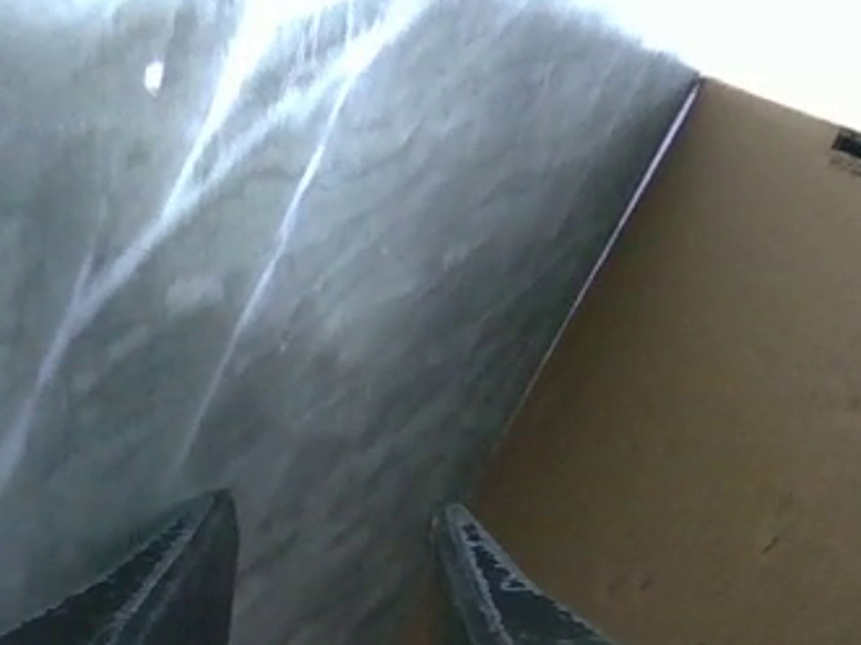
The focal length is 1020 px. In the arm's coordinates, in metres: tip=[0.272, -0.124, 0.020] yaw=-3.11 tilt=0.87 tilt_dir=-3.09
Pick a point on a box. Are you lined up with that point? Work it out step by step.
Box: pixel (851, 448)
Going straight down, the gripper lands at: (255, 470)
Error right in the image: about 0.069 m
Error up in the image: about -0.005 m, ignoring height (the point only appears above the landing spot because of the viewpoint)
Image right, in the arm's axes = (cos(yaw), sin(yaw)) = (cos(-3.11), sin(-3.11)) = (-1.000, -0.032)
Image up, in the arm's axes = (-sin(yaw), cos(yaw)) = (0.032, -1.000)
Move = error right * image right + error up * image up = 0.069 * (-1.000, -0.032) + (-0.005) * (0.032, -1.000) = (-0.069, 0.003) m
Goal = tip + move = (0.272, -0.124) + (-0.069, 0.003) = (0.203, -0.121) m
Length of the move = sqrt((-0.069)^2 + 0.003^2) = 0.069 m
Lined up (within 0.02 m)? 0.069 >= 0.02, so no
